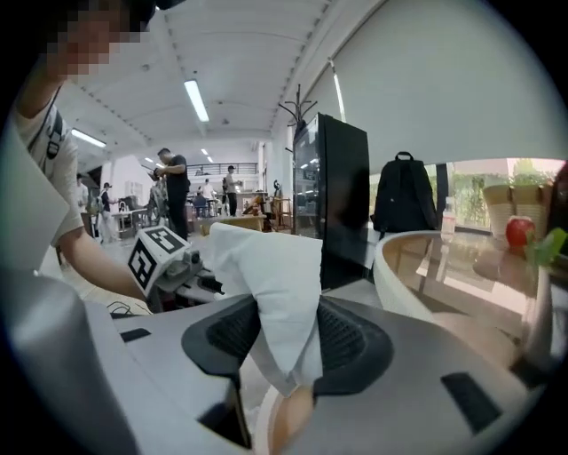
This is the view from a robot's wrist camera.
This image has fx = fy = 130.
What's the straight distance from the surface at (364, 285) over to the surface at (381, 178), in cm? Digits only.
73.4
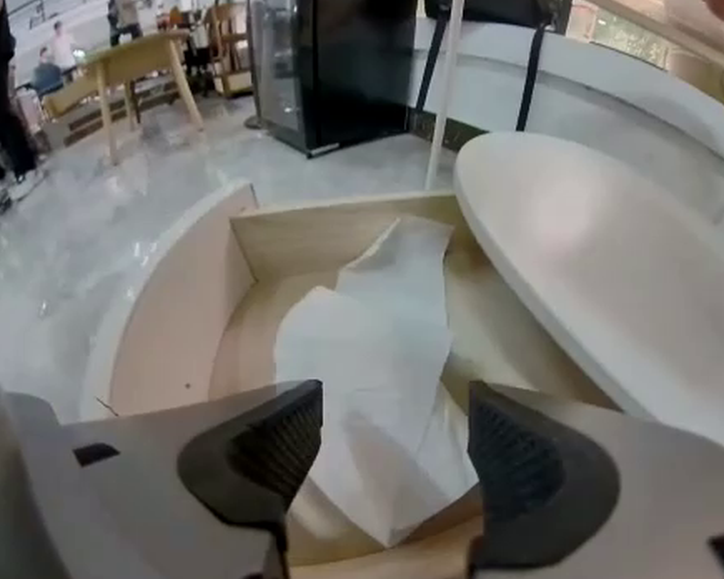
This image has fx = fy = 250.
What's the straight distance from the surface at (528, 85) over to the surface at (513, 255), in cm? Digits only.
63.0
